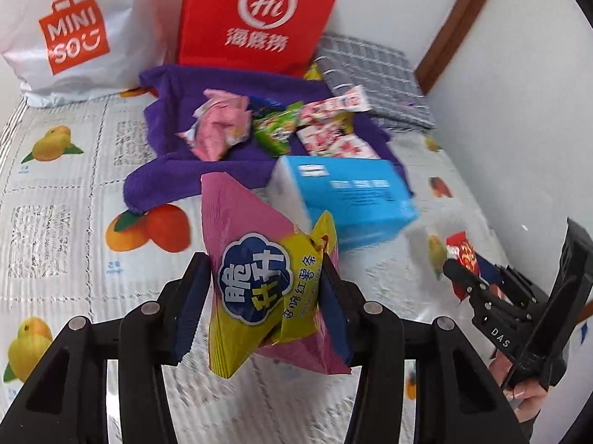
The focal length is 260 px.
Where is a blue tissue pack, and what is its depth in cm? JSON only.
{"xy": [368, 200], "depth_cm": 23.7}
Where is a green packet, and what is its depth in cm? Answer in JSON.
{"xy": [273, 130], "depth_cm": 28.5}
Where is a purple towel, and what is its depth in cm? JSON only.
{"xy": [171, 177], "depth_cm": 22.9}
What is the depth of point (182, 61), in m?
0.34
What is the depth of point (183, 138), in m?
0.29
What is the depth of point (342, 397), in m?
0.17
